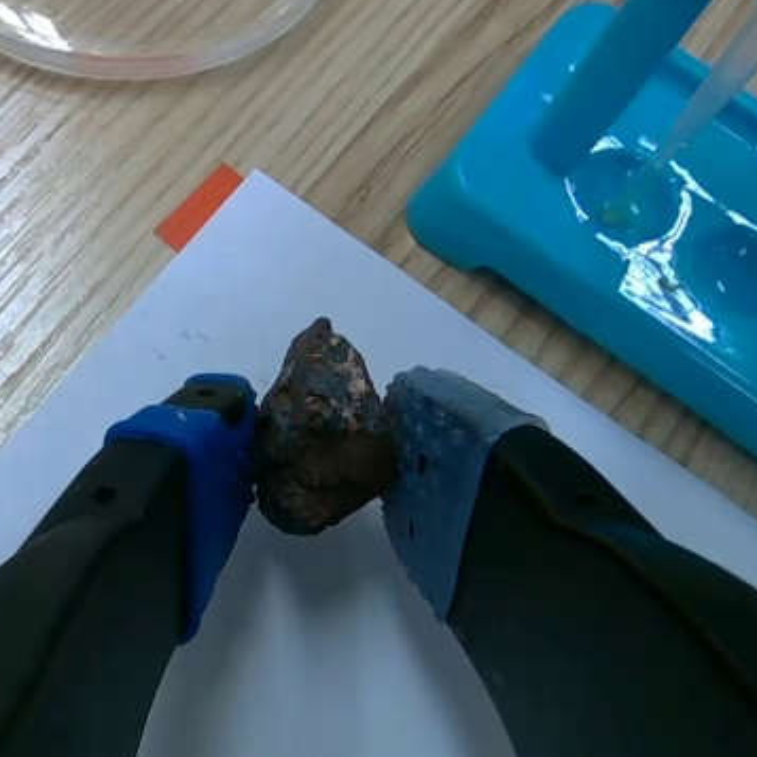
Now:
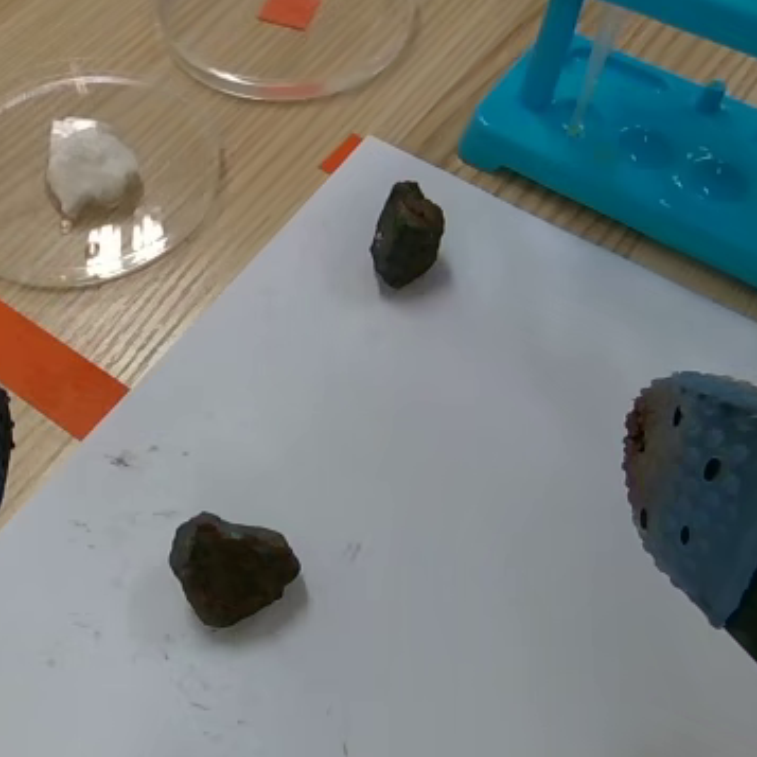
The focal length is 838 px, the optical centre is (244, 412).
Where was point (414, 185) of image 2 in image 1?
[341, 336]
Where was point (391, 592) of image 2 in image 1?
out of view
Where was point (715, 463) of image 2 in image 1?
on the gripper
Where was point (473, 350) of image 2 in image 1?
[419, 664]
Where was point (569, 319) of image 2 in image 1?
hidden
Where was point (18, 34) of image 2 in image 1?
out of view
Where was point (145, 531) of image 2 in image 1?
out of view
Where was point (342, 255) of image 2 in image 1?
hidden
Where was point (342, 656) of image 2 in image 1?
out of view
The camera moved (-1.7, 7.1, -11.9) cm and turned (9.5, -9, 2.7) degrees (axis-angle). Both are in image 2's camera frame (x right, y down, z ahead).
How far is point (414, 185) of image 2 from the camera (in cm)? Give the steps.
In image 1: (341, 336)
Lens distortion: small
Corrected for the turn = (341, 336) rotated by (-9.5, 9, -2.7) degrees = (477, 468)
Shift in y = 468 - 185 = 283 px
Pixels from centre = 468 - 412 = 56 px
Depth = (focal length · move down - pixels from centre · move ahead) / shift = (838 · 7.1 - 56 · (-11.9)) / 283 = (5949.8 - (-666.4)) / 283 = 6616.2 / 283 = 23.4 cm
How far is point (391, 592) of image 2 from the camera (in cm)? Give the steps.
In image 1: out of view, so can't triangulate
Estimated depth ≈ 19.5 cm
